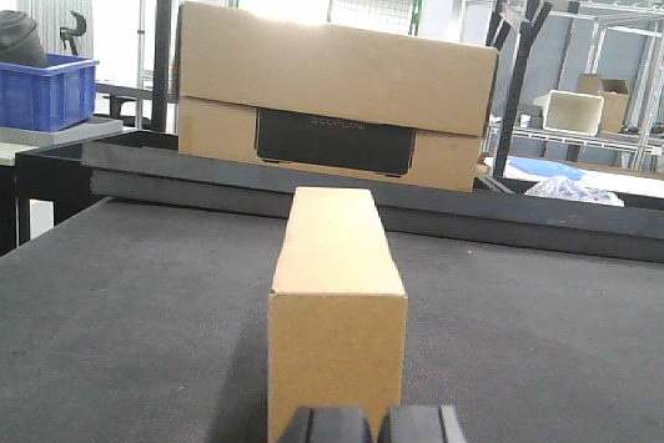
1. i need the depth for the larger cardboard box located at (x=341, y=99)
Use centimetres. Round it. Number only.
94
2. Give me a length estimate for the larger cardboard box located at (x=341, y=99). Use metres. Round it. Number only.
0.48
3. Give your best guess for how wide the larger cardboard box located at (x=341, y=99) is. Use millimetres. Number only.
213
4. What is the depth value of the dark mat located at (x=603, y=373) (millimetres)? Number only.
582
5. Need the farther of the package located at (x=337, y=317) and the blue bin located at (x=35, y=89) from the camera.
blue bin
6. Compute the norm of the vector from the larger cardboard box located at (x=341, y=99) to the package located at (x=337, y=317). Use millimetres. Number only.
725
